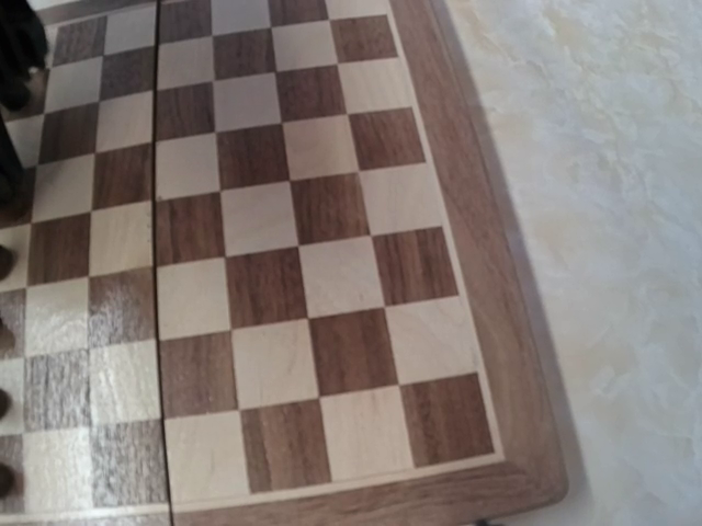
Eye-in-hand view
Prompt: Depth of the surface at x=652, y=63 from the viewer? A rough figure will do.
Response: Close to 12 in.

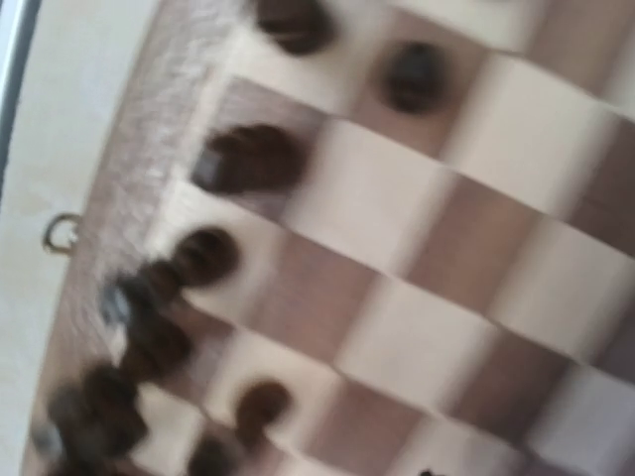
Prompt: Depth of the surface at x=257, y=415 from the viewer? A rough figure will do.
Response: Close to 5 in.

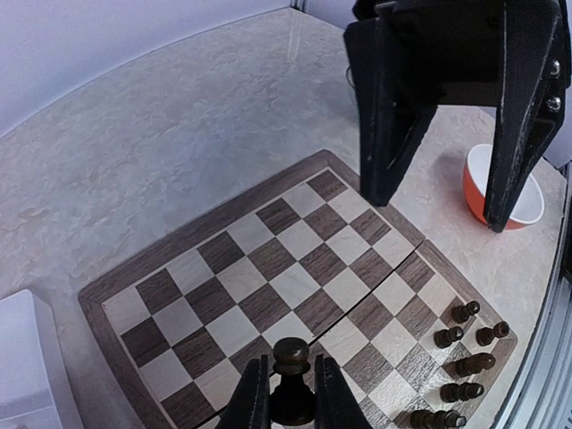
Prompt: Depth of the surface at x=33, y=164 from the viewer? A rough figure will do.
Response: Close to 13 in.

